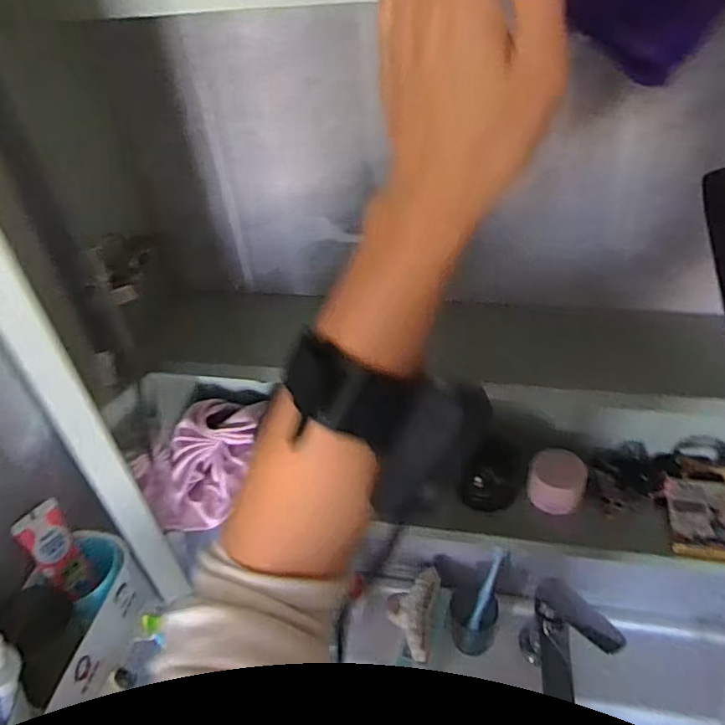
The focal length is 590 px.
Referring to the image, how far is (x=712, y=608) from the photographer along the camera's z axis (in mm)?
756

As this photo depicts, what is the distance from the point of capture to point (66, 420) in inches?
10.37

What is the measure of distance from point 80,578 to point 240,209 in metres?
0.350

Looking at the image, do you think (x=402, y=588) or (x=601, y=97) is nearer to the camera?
(x=601, y=97)

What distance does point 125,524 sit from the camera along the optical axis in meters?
0.314

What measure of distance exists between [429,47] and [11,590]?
49.1 cm

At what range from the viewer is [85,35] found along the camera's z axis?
436mm

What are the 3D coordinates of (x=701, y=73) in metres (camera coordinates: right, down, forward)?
(0.217, -0.185, 0.376)

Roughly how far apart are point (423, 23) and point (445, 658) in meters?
0.776

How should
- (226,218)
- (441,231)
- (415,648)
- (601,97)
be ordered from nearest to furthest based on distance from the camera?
(441,231) < (601,97) < (226,218) < (415,648)

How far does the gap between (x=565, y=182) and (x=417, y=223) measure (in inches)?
10.03

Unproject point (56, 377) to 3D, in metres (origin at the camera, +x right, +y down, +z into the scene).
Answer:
(-0.130, 0.006, 0.251)

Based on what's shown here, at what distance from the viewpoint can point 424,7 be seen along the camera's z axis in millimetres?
229

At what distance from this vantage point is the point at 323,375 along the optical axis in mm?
265

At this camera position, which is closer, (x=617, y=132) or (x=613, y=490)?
(x=617, y=132)

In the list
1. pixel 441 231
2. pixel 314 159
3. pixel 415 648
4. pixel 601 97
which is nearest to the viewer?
pixel 441 231

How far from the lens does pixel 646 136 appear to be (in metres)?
0.411

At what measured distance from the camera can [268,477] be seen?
0.926 feet

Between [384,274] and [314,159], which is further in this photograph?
[314,159]

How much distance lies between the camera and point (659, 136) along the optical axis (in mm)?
408

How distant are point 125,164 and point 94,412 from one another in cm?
31.4

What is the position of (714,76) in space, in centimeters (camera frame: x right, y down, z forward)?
(22.3, -18.1, 37.2)

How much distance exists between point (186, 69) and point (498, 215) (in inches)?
10.60
